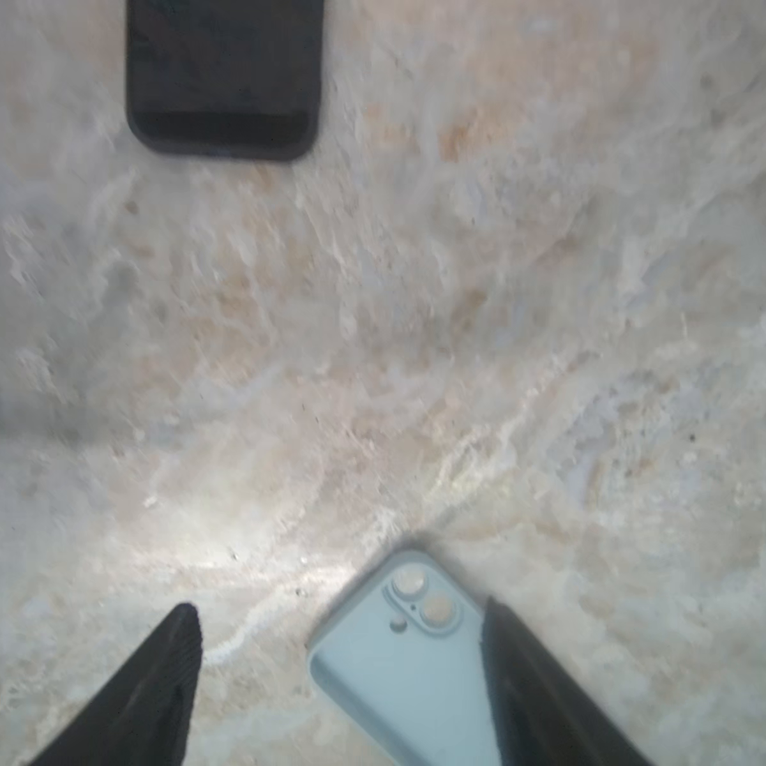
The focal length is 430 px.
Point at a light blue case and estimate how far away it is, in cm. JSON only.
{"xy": [401, 671], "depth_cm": 19.6}
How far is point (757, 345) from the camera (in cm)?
18.0
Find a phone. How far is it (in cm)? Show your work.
Location: (222, 59)
Endpoints: (126, 80), (320, 80)
Apparent size = 320 - 126 = 194 px
True size ≈ 7.5 cm
Depth = focal length × true size / apparent size = 430 × 7.5 / 194 = 16.6 cm
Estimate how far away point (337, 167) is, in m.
0.175
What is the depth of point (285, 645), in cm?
19.7
